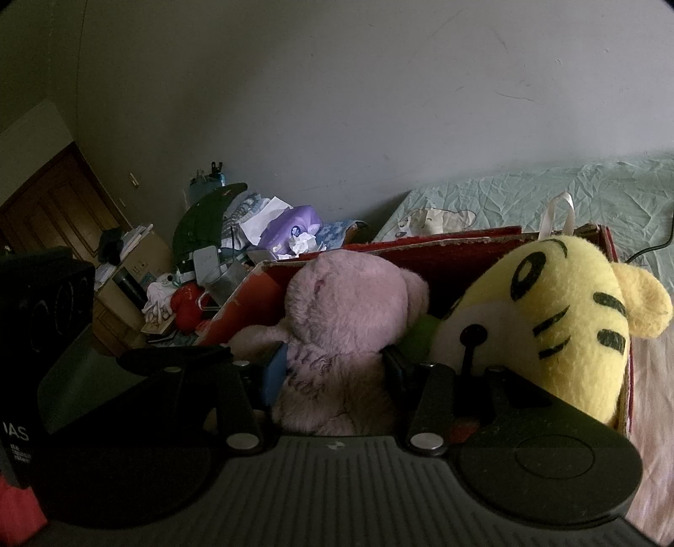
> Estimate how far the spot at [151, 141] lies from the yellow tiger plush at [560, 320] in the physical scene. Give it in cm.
137 cm.
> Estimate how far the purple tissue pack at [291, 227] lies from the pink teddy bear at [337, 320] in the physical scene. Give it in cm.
54 cm.
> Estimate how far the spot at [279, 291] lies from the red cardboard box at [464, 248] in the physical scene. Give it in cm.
20 cm.
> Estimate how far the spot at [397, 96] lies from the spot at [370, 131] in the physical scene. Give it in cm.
10 cm.
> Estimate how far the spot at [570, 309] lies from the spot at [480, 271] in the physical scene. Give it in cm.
11 cm.
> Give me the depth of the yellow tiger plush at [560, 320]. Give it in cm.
8 cm.
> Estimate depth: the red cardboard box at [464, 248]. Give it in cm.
18 cm.
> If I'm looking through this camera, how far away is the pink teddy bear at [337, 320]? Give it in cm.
12 cm.
